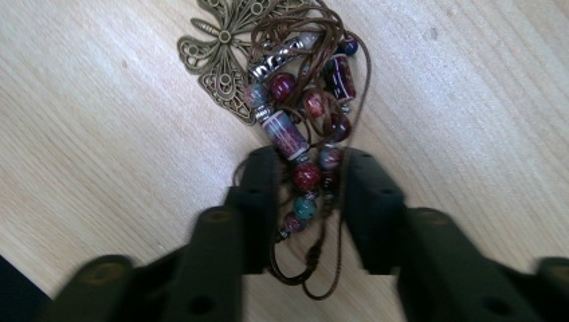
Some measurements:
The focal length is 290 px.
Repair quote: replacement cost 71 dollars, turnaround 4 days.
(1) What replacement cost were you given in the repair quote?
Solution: 71 dollars
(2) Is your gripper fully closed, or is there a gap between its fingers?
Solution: There's a gap; it's open
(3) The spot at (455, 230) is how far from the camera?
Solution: About 2.6 inches
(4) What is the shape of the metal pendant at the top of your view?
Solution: A butterfly
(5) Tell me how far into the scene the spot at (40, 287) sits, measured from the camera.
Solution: About 4.9 inches
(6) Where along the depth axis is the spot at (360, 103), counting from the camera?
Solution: About 4.1 inches
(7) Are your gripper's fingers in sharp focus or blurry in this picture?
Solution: Blurry
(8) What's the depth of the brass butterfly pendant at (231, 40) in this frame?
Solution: About 4.0 inches
